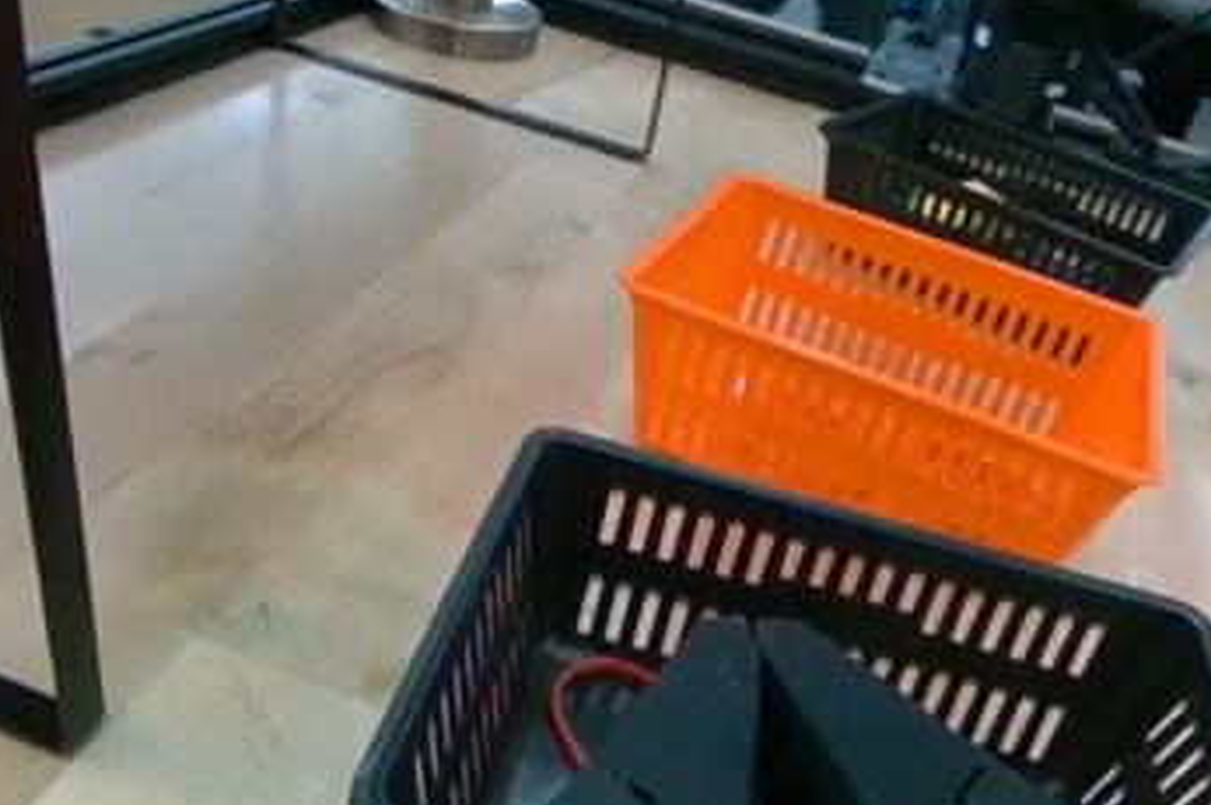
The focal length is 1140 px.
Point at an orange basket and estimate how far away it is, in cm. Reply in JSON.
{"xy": [964, 362], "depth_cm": 39.5}
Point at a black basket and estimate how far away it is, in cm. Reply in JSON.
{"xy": [1020, 222], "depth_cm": 45.2}
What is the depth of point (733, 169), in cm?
57.6
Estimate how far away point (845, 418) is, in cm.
31.0
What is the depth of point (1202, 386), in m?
0.477
